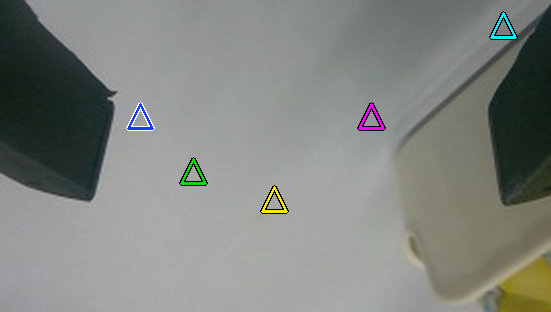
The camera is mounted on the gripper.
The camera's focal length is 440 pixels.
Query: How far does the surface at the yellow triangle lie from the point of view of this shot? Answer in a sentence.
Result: The surface at the yellow triangle has a depth from the camera of 218 millimetres.
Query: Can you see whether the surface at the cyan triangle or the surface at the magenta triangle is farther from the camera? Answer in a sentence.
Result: Of the surface at the cyan triangle and the surface at the magenta triangle, the camera is farther from the surface at the magenta triangle.
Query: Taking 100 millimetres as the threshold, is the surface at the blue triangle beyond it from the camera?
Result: Yes.
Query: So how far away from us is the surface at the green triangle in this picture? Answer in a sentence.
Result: The distance from the camera to the surface at the green triangle comes out to 207 millimetres.
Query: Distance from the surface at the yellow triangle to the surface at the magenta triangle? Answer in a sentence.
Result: Taking depth into account, the surface at the magenta triangle and the surface at the yellow triangle are 65 millimetres apart.
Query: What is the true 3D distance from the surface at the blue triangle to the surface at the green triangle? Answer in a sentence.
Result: The actual distance between the surface at the blue triangle and the surface at the green triangle is close to 35 millimetres.
